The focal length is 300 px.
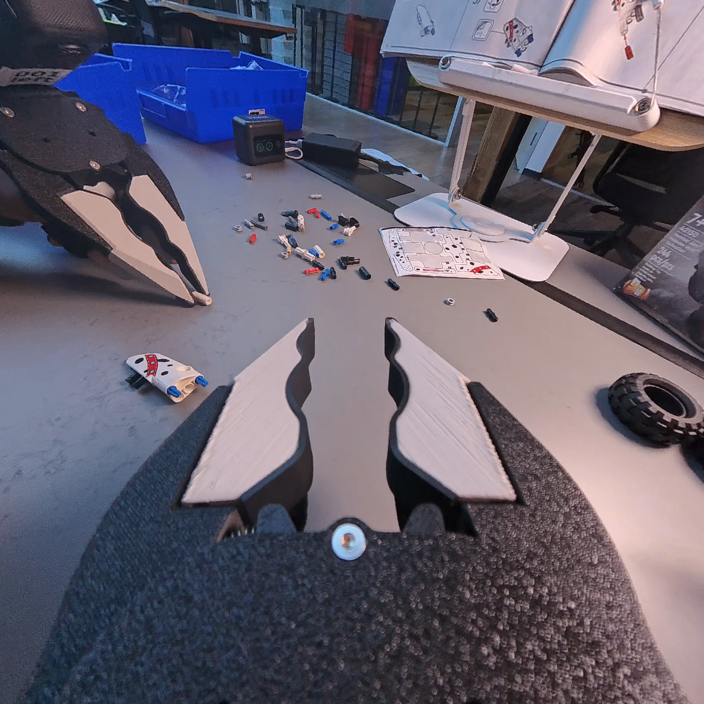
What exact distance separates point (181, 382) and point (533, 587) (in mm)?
202

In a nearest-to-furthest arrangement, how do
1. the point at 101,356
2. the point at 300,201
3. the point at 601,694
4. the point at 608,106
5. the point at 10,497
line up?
the point at 601,694 < the point at 10,497 < the point at 101,356 < the point at 608,106 < the point at 300,201

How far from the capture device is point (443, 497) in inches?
2.52

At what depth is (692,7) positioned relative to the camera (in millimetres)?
231

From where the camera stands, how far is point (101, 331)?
0.23m

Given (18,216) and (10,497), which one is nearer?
(10,497)

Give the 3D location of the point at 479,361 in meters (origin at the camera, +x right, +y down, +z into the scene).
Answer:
(0.111, 0.008, 0.256)

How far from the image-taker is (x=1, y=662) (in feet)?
0.38

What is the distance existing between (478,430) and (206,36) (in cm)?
421.9

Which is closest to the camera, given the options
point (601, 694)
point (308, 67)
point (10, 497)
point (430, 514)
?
point (601, 694)

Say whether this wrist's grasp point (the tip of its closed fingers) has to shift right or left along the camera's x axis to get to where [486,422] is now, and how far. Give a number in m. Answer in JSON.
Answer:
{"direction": "right", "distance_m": 0.037}

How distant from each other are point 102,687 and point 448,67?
471 millimetres

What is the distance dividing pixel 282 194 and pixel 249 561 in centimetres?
47.5

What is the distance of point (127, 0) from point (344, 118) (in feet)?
7.58

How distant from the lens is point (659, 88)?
246mm

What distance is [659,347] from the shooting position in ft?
0.98

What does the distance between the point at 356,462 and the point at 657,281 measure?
1.265 ft

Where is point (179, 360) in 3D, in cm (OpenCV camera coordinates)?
(-12.8, 0.6, 21.9)

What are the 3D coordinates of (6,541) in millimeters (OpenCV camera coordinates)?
(-162, 89, 139)

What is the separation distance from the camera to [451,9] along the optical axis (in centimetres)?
31.3

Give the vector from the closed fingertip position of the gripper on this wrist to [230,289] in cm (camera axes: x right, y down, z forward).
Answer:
(-11.5, -4.4, 12.7)

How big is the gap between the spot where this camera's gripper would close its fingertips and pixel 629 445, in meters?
0.23

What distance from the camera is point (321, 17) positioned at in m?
4.10

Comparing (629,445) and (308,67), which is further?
(308,67)

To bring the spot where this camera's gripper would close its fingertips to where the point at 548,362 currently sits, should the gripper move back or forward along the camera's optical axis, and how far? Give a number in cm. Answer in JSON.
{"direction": "forward", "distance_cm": 11.3}

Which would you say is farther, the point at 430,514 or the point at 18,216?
the point at 18,216

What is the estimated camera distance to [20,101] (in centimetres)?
18.8
